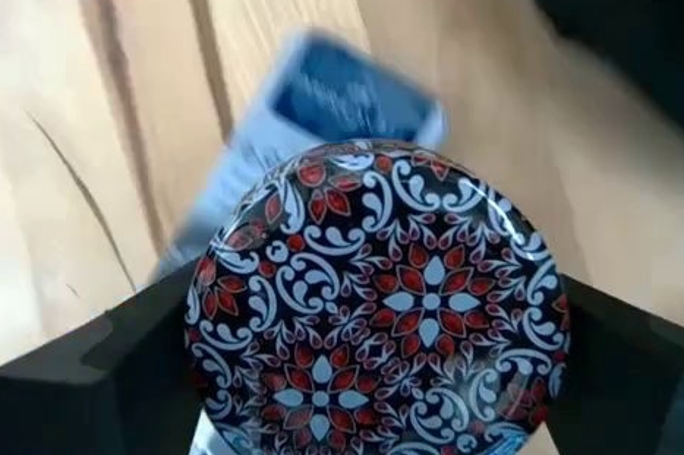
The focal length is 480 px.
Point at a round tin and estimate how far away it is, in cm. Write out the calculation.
Position in the image: (378, 291)
Edge pixels: (186, 299), (566, 299)
Size in pixels = 566 - 186 = 380 px
Real size ~ 5.8 cm
Depth = focal length * real size / size in pixels = 480 * 5.8 / 380 = 7.3 cm
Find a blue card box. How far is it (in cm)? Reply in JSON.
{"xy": [331, 100], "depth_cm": 14.0}
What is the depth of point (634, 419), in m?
0.065
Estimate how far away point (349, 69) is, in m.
0.140
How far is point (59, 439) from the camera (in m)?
0.046
